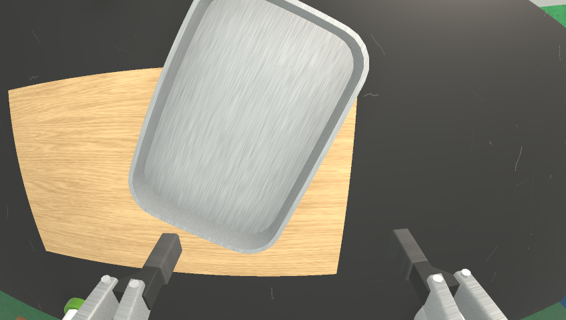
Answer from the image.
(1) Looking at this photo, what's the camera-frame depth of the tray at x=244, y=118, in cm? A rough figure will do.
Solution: about 26 cm
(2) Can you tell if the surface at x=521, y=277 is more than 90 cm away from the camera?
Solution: no
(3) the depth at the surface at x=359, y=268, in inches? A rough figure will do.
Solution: about 13 in
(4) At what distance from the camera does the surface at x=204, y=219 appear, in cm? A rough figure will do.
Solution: about 28 cm
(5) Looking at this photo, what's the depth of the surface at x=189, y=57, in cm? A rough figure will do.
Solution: about 24 cm
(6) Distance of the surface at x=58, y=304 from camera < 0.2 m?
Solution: no
